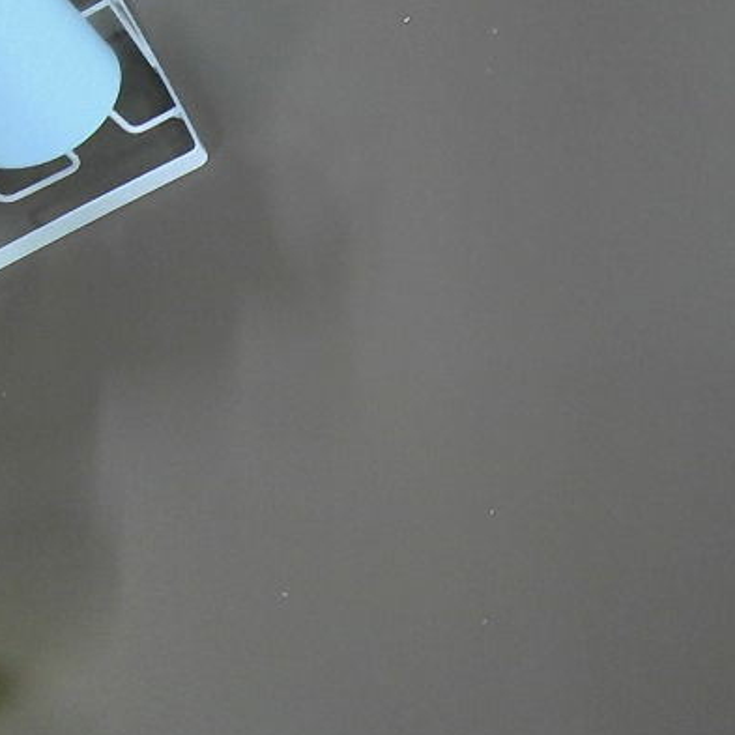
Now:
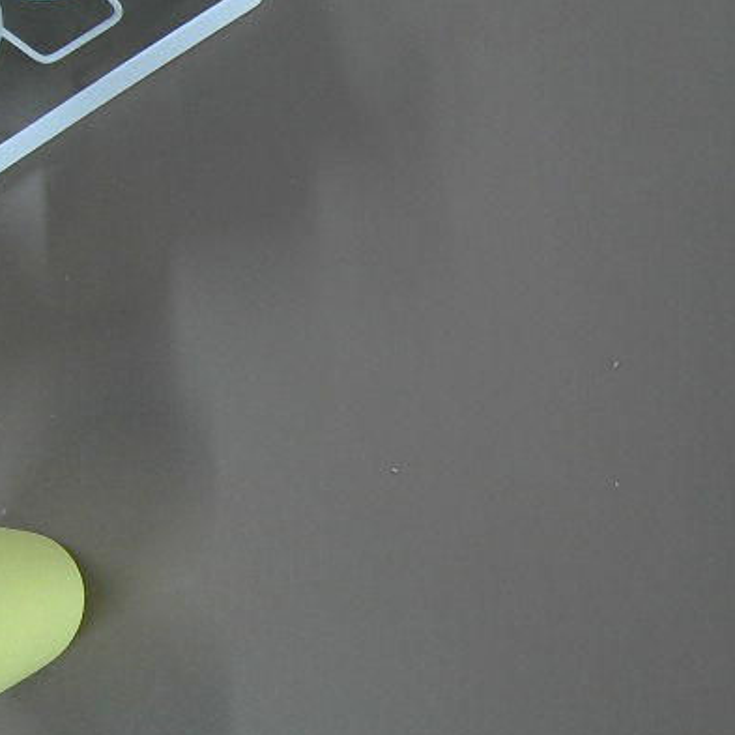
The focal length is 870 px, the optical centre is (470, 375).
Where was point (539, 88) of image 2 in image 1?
[442, 259]
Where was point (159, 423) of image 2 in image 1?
[73, 535]
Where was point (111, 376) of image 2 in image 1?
[33, 489]
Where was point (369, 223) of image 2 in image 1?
[281, 366]
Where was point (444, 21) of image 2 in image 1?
[364, 193]
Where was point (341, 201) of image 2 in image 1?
[258, 344]
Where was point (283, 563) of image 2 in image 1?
[172, 675]
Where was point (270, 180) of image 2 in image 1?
[197, 321]
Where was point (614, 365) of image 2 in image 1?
[487, 511]
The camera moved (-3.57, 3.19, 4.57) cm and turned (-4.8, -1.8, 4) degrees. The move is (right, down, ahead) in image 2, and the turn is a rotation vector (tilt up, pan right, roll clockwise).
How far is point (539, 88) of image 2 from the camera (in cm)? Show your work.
Same point in image 1: (442, 259)
Lens distortion: small
Corrected for the turn = (442, 259) rotated by (4.8, 1.8, -4) degrees = (458, 185)
Parallax in y = 185 - 88 = 97 px
Pixels from centre = 185 - 375 = -190 px
Depth = (focal length * move down - pixels from centre * move ahead) / parallax = (870 * 3.19 - (-190) * 4.57) / 97 = (2775.3 - (-868.3)) / 97 = 3643.6 / 97 = 37.6 cm
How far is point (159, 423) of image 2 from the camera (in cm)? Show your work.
Same point in image 1: (73, 535)
Lens distortion: small
Corrected for the turn = (73, 535) rotated by (4.8, 1.8, -4) degrees = (120, 485)
Parallax in y = 485 - 423 = 62 px
Pixels from centre = 485 - 375 = 110 px
Depth = (focal length * move down - pixels from centre * move ahead) / parallax = (870 * 3.19 - 110 * 4.57) / 62 = (2775.3 - 502.7) / 62 = 2272.6 / 62 = 36.7 cm
